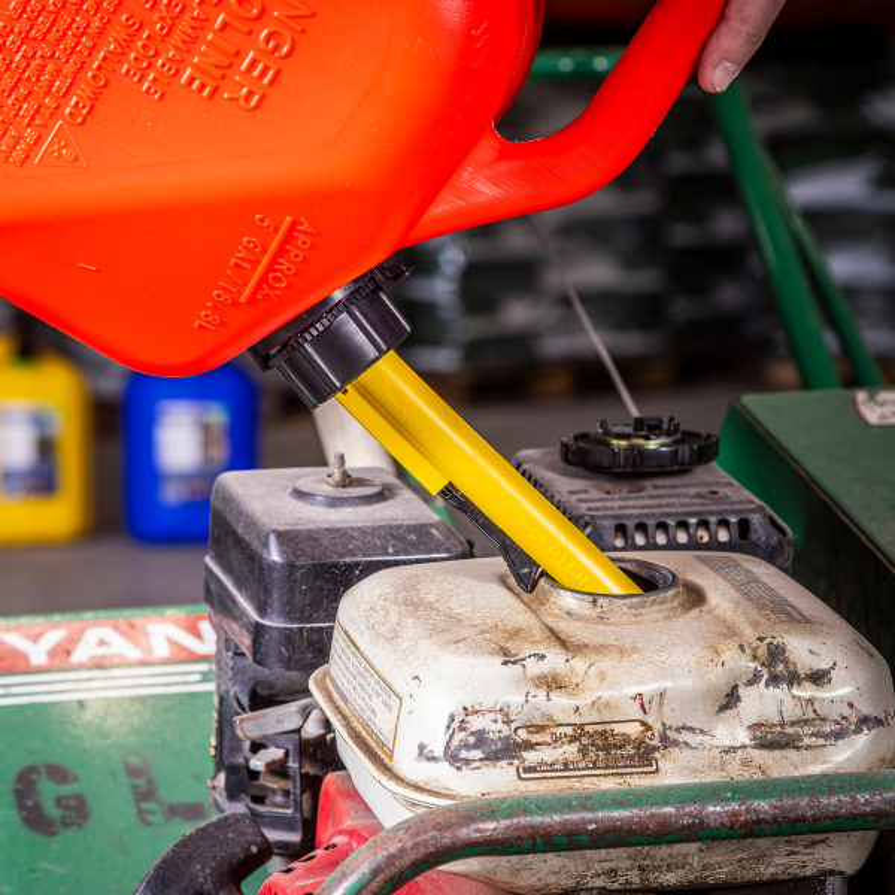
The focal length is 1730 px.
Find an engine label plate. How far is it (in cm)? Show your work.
Pixel: (586, 749)
Edge pixels: (524, 752), (655, 748)
Size in the image = √((655 − 524)² + (752 − 748)²) = 131 px
Physical size ≈ 5.7 cm
Depth = focal length × physical size / size in the image = 1730 × 5.7 / 131 = 75.3 cm
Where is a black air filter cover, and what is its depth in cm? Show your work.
Pixel: (309, 554)
Edge pixels: (208, 601), (419, 500)
Size in the image = √((419 − 208)² + (601 − 500)²) = 234 px
Physical size ≈ 12.0 cm
Depth = focal length × physical size / size in the image = 1730 × 12.0 / 234 = 88.7 cm
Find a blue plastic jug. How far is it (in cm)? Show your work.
Pixel: (184, 449)
Edge pixels: (143, 540), (225, 364)
Size in the image = √((225 − 143)² + (540 − 364)²) = 194 px
Physical size ≈ 24.4 cm
Depth = focal length × physical size / size in the image = 1730 × 24.4 / 194 = 217.6 cm
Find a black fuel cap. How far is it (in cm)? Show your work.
Pixel: (639, 446)
Edge pixels: (560, 449), (718, 443)
Size in the image = √((718 − 560)² + (449 − 443)²) = 158 px
Physical size ≈ 8.8 cm
Depth = focal length × physical size / size in the image = 1730 × 8.8 / 158 = 96.4 cm
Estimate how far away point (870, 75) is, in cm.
285.8
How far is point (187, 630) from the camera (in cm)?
131.1
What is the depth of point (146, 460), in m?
2.183
